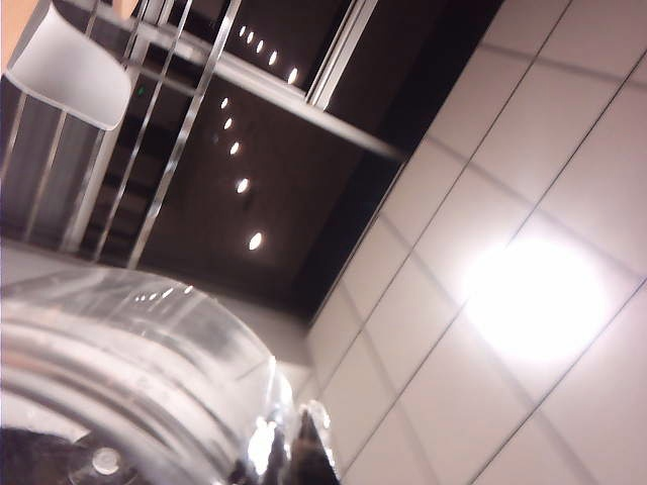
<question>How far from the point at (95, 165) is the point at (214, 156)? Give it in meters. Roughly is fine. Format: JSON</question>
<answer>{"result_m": 0.7}</answer>
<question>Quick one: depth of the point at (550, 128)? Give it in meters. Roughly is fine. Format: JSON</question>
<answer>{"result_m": 2.0}</answer>
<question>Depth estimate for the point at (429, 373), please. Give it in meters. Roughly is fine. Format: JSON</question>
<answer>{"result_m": 2.1}</answer>
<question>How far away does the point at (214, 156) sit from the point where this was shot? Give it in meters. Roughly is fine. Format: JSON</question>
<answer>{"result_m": 2.9}</answer>
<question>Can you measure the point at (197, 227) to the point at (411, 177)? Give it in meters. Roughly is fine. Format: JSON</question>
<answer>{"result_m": 1.4}</answer>
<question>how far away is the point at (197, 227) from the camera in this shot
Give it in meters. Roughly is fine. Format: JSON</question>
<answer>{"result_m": 3.1}</answer>
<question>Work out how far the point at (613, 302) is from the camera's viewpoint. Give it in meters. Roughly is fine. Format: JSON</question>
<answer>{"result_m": 1.5}</answer>
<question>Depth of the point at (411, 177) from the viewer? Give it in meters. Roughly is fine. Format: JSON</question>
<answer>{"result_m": 2.8}</answer>
